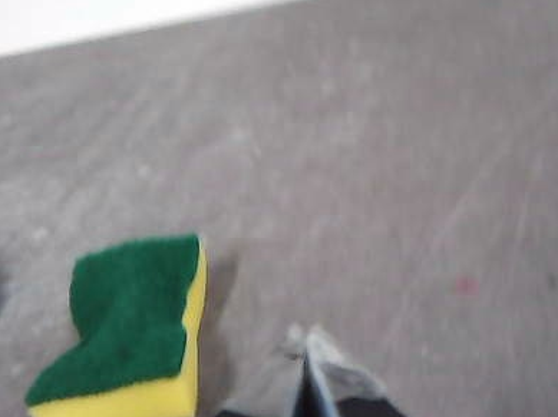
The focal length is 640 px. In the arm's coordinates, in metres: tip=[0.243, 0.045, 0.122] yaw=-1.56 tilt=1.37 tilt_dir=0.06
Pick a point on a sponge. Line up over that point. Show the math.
Sponge: at (126, 334)
Spot straight below the gripper: below the image
Offset right in the image ≈ -0.097 m
Offset up in the image ≈ 0.112 m
Image right, in the arm's axes = (cos(yaw), sin(yaw)) = (cos(-1.56), sin(-1.56)) = (0.011, -1.000)
Image up, in the arm's axes = (-sin(yaw), cos(yaw)) = (1.000, 0.011)
Move = offset right · image right + offset up · image up = -0.097 · (0.011, -1.000) + 0.112 · (1.000, 0.011) = (0.111, 0.098) m
Goal = tip + move = (0.243, 0.045) + (0.111, 0.098) = (0.354, 0.143) m
Length of the move = √(0.111² + 0.098²) = 0.148 m
Lined up to begin with (within 0.02 m)? 0.148 ≥ 0.02, so no
